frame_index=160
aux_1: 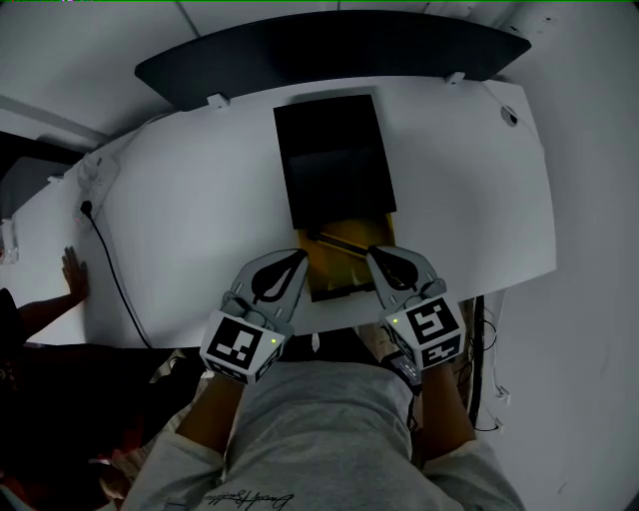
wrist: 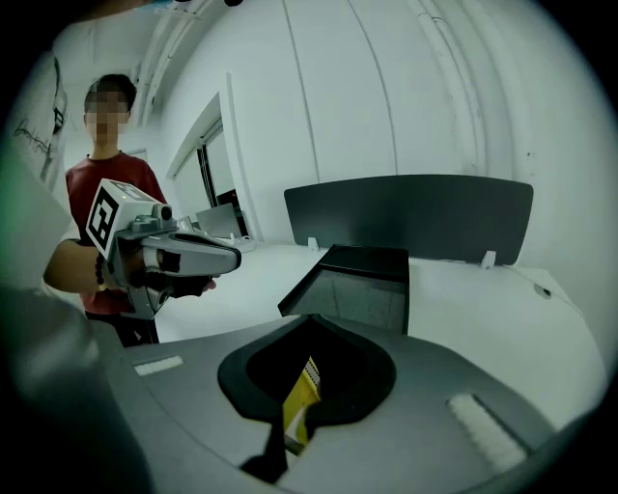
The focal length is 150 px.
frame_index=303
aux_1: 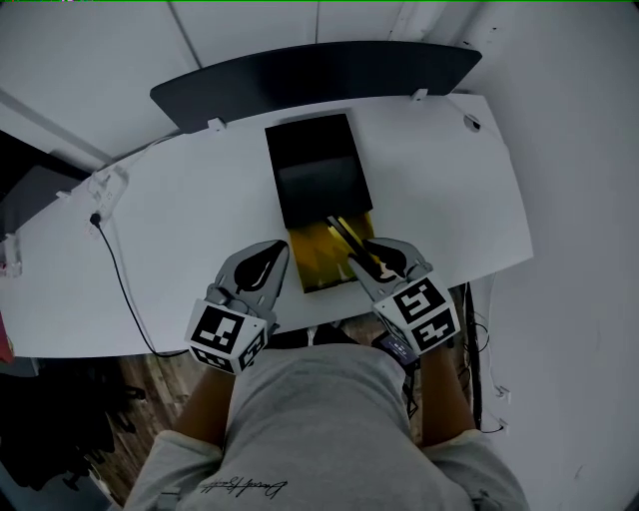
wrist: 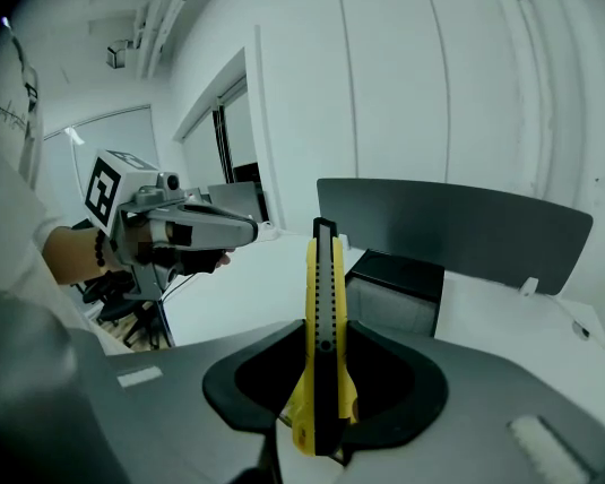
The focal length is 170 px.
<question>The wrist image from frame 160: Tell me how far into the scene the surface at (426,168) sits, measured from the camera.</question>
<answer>Approx. 36.5 cm</answer>
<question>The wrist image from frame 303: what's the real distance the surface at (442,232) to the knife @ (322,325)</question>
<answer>Approx. 42.7 cm</answer>
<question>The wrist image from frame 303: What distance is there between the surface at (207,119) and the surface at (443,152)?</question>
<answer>Approx. 197.8 cm</answer>
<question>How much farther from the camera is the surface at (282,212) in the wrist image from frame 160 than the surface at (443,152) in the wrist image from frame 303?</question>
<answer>38.6 cm</answer>
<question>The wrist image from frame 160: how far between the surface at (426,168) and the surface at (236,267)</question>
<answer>Approx. 57.1 cm</answer>
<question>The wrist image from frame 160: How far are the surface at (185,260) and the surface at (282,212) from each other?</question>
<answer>Approx. 65.0 cm</answer>
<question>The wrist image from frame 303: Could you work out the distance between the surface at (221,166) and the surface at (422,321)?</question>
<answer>Approx. 186.4 cm</answer>
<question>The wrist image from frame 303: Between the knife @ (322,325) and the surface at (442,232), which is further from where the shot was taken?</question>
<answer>The surface at (442,232)</answer>
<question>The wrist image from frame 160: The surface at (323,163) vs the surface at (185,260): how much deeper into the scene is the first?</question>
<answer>Approx. 42.0 cm</answer>
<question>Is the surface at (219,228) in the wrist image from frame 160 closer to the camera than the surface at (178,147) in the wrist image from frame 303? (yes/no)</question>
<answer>Yes</answer>
